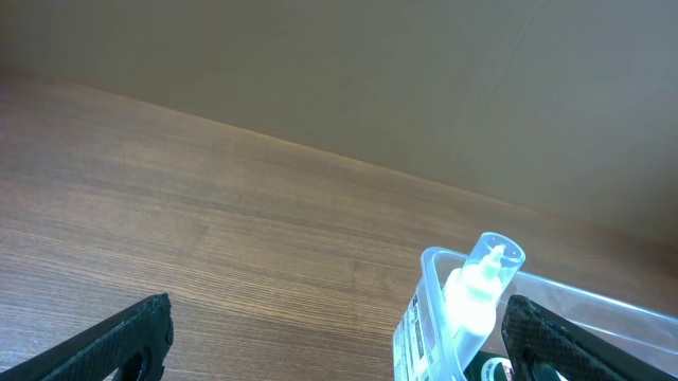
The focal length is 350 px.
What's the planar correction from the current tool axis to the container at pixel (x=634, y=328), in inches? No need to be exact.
11 inches to the right; 7 inches down.

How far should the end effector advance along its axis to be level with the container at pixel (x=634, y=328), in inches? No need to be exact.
6 inches.

